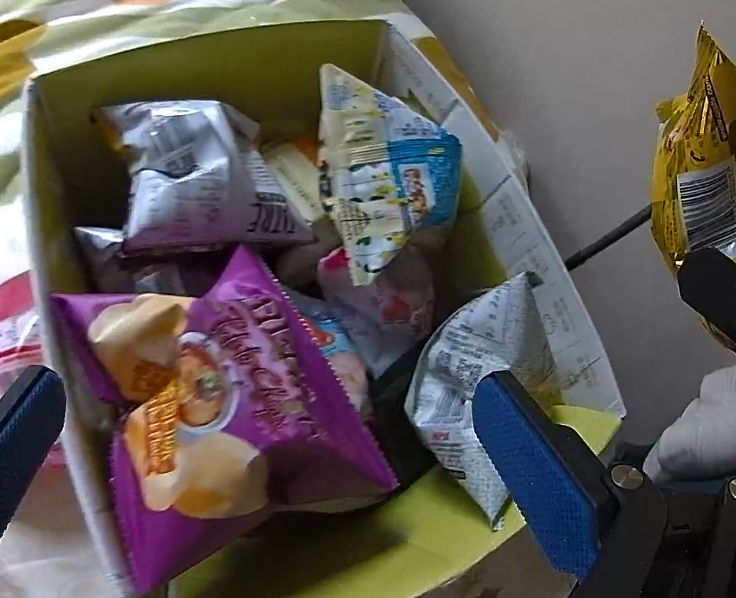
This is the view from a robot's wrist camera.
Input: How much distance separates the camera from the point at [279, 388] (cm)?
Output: 16.8
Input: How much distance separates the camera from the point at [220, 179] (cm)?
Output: 23.3
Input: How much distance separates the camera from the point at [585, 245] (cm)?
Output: 81.4
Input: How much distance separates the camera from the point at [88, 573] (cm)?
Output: 23.0
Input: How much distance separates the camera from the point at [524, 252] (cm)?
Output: 26.7
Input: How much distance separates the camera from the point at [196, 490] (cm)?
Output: 14.3
